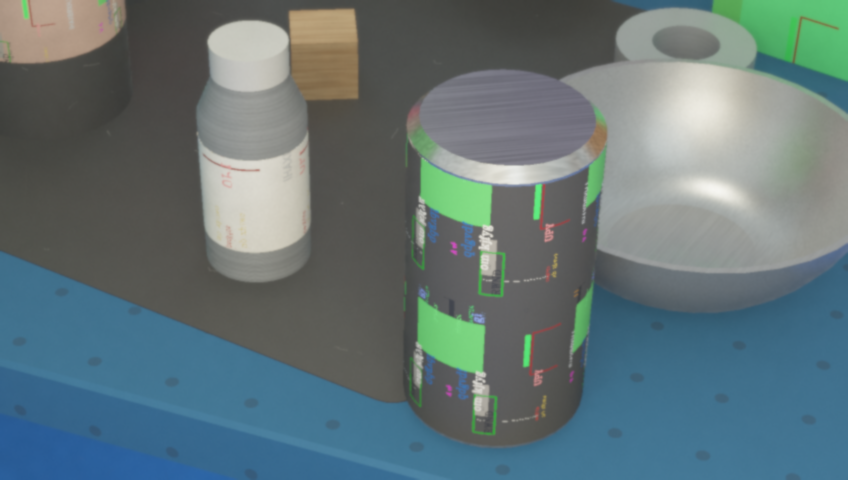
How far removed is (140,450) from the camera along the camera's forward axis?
0.64m

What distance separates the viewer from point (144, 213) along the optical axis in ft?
2.36

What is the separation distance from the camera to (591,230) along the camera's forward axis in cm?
56.7

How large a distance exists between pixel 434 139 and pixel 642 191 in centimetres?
20.2

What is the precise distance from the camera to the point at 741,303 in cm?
63.8

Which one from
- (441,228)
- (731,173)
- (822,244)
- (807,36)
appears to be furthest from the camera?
(807,36)

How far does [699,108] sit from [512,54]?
0.12 meters

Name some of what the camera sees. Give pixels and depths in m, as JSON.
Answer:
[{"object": "can", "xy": [500, 255], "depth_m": 0.552}, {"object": "bottle", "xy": [254, 156], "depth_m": 0.647}]

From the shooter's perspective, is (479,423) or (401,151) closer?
(479,423)

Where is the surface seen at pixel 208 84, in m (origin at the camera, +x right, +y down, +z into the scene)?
(-0.082, -0.059, 0.649)

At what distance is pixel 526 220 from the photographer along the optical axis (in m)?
0.54

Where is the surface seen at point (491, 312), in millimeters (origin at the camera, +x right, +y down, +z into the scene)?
(22, 24, 567)

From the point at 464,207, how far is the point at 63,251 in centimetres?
22.1

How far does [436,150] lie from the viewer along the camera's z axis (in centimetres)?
54.4

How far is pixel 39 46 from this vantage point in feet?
2.40

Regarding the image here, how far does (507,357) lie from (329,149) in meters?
0.21

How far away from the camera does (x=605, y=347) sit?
2.150 feet

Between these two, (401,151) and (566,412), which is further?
(401,151)
